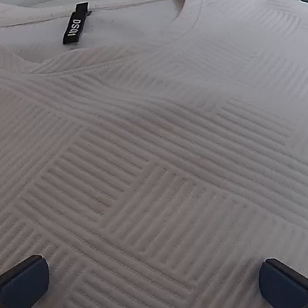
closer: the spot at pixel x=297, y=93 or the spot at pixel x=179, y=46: the spot at pixel x=297, y=93
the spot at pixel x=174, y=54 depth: 24.5 cm
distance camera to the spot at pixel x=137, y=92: 21.8 cm
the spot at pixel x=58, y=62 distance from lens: 23.9 cm
